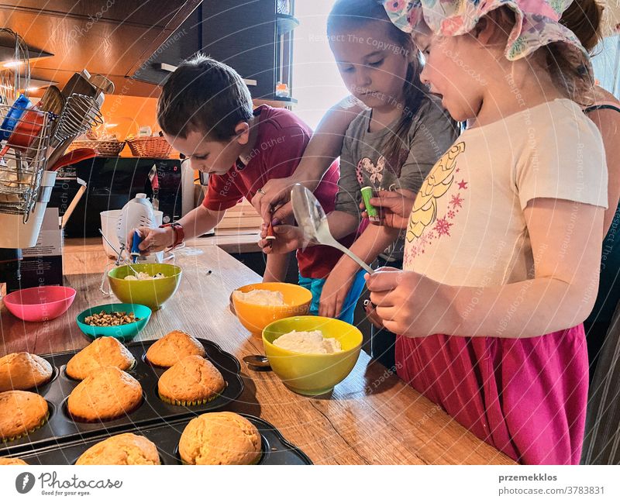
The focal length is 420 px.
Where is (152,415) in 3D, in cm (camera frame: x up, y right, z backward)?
(-12, -11, -31)

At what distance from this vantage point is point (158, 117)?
21.4 inches

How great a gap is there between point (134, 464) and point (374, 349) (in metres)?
0.49

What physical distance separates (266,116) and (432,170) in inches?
12.2

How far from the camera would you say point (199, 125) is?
521 mm

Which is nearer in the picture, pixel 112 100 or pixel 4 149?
pixel 4 149

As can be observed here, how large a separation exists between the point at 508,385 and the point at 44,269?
2.04ft

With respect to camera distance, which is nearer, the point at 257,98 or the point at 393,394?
the point at 393,394

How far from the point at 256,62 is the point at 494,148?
0.38 m

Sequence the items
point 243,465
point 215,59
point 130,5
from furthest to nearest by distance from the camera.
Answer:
point 215,59 > point 130,5 > point 243,465

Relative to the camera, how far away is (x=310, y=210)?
0.49 metres

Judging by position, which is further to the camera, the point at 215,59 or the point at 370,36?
the point at 215,59

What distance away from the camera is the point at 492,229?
0.34 meters

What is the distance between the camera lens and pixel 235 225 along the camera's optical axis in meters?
1.10

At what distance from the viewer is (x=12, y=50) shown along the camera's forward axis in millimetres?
517

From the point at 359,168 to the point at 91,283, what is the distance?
0.49 m

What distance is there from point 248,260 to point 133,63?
0.49m

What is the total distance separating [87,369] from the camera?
0.36 meters

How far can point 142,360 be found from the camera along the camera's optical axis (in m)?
0.39

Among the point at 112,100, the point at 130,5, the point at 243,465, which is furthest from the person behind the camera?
the point at 112,100

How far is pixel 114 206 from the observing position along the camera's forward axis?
1.08 metres

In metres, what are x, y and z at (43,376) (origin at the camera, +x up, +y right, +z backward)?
(-0.10, -0.22, -0.35)

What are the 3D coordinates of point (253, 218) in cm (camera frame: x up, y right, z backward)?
(9, -15, -110)
